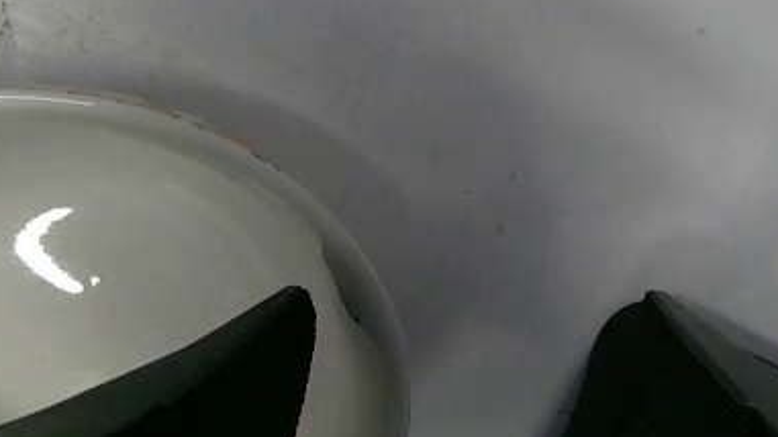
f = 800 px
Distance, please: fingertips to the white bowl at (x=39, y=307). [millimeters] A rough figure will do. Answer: 97mm
